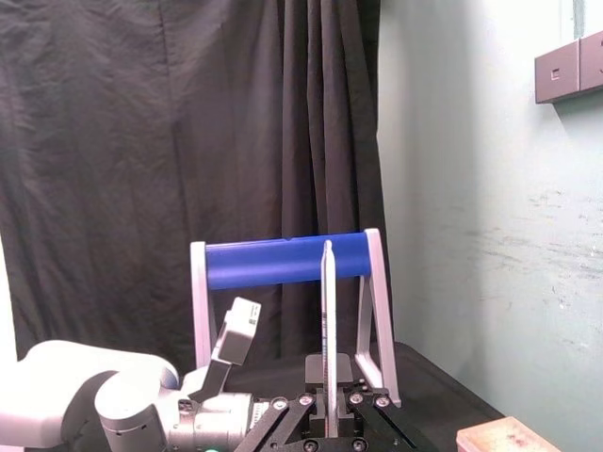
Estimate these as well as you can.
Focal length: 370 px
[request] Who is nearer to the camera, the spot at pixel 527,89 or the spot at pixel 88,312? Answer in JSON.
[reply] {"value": "spot at pixel 527,89"}
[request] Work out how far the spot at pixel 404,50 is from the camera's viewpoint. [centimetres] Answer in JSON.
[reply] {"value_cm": 118.8}
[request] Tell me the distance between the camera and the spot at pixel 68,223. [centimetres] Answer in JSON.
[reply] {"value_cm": 132.1}
